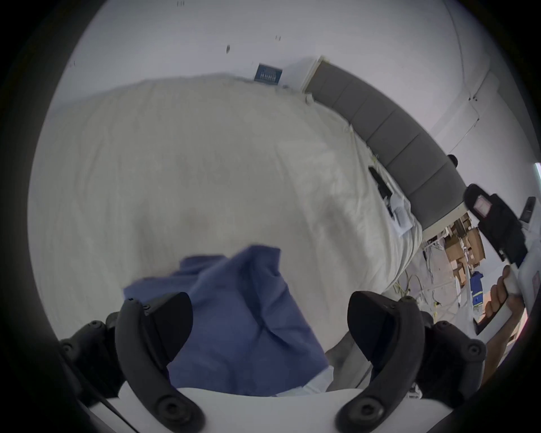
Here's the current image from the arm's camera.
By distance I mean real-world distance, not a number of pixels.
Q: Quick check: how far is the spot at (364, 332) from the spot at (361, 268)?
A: 28.6 centimeters.
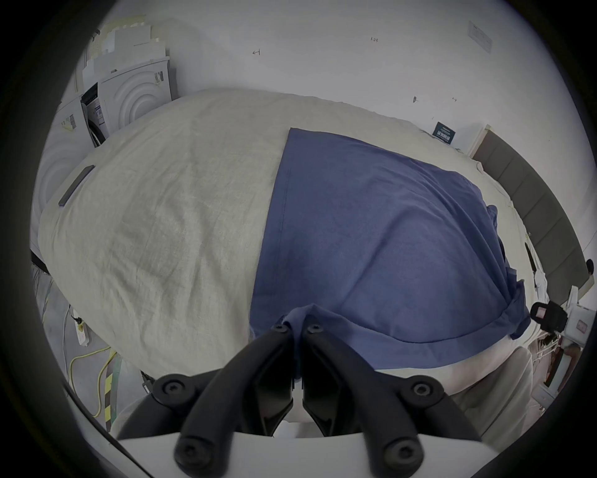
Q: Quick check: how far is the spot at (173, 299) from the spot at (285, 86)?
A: 118.1 centimeters.
